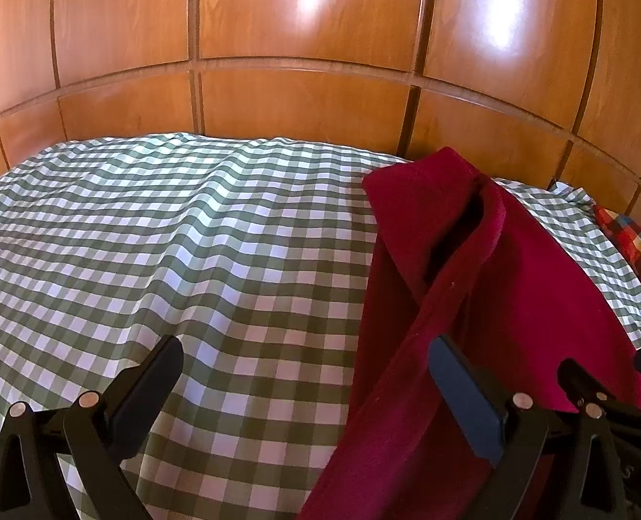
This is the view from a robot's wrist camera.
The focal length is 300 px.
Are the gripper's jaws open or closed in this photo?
They are open
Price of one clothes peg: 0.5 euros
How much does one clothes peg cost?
0.5 euros
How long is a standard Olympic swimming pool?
50 metres
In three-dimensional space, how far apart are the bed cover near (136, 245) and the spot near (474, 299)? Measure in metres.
0.316
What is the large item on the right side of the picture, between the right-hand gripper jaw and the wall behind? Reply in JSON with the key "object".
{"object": "dark red cloth"}
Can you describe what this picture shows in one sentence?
Two black gripper arms reach over a green and white checked cloth with a dark red fabric lying on it, in front of a brown panelled surface.
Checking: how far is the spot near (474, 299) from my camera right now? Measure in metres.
0.190
